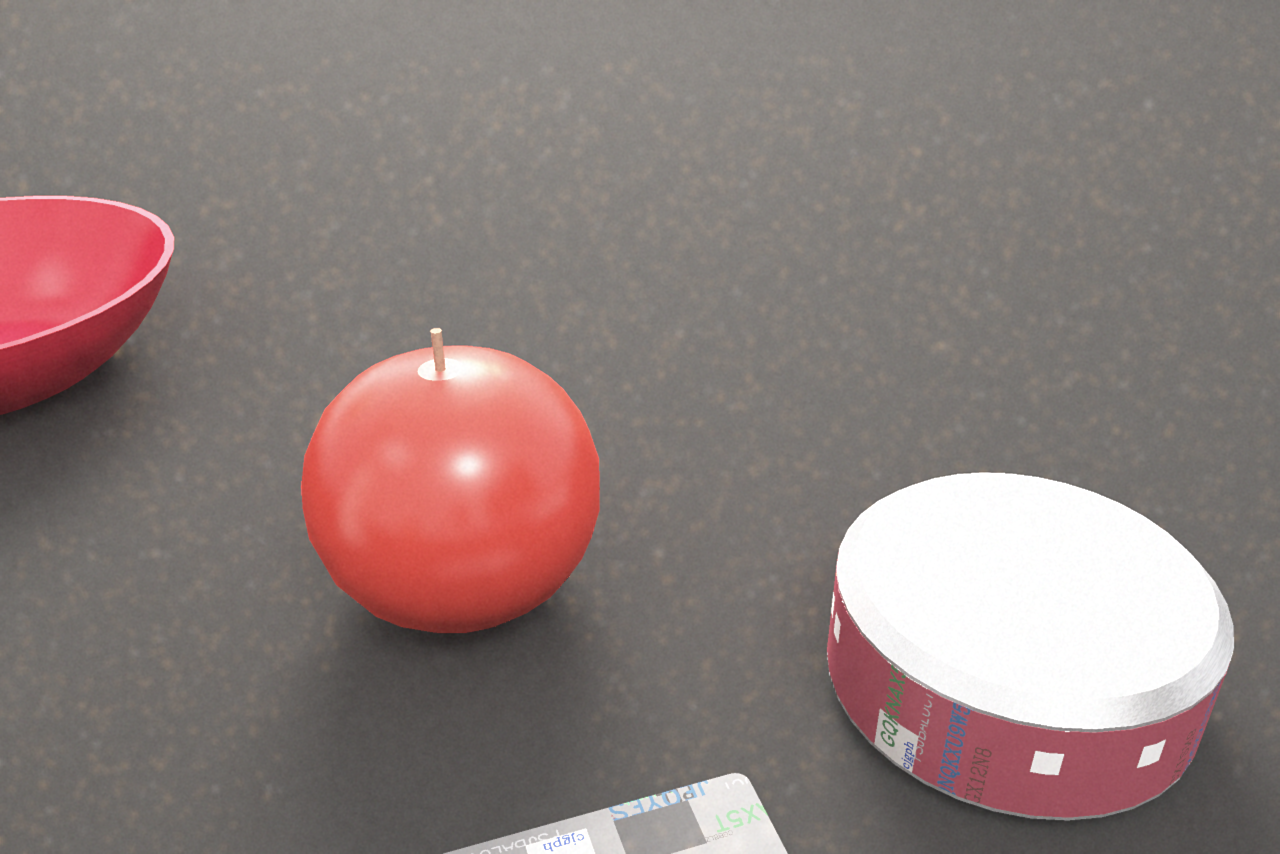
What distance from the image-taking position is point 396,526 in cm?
24.3

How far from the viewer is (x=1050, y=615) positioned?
23.6cm

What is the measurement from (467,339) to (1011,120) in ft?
1.274

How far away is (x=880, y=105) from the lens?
671 millimetres

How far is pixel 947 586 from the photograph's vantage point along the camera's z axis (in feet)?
0.800

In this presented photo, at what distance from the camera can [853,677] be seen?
0.807ft

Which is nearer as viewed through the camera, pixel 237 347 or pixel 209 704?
pixel 209 704

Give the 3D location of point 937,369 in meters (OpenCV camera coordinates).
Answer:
(0.106, -0.021, 0.397)

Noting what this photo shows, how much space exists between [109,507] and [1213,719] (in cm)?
30.3

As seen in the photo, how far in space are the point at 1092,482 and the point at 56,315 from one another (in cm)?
37.8

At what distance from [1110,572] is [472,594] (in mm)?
143

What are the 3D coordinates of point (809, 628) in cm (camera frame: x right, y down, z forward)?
(4.3, 5.2, 28.4)

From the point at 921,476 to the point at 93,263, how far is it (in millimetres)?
322

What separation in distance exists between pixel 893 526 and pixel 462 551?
0.330 feet

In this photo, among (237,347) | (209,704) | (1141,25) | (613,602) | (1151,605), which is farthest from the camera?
(1141,25)

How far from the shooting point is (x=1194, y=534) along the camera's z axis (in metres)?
0.315

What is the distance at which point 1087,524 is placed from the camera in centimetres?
26.2

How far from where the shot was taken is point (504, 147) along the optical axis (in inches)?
23.95

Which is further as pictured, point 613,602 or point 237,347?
point 237,347

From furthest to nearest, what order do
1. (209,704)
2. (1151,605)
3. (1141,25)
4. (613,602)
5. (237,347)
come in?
1. (1141,25)
2. (237,347)
3. (613,602)
4. (209,704)
5. (1151,605)

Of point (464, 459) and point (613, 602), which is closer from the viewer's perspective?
point (464, 459)

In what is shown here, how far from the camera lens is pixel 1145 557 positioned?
25.2 cm

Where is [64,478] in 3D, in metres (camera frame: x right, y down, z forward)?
(-0.178, 0.016, 0.342)
